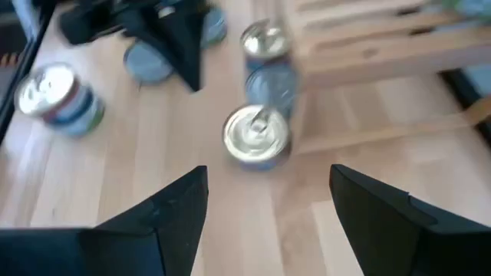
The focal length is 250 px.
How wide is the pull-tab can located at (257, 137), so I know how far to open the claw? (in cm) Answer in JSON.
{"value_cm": 8.6}

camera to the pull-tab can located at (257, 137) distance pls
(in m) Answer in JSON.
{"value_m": 0.321}

